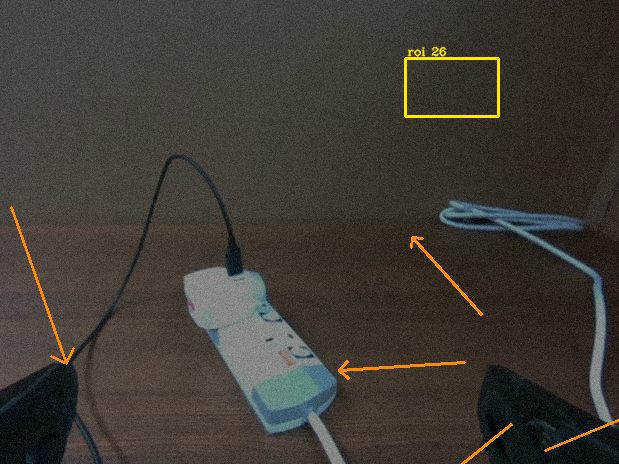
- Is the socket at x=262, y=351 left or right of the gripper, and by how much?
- 1.4 cm to the left
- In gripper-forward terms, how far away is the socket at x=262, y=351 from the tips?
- about 20.0 cm
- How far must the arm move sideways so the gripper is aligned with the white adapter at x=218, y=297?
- 5.3 cm to the left
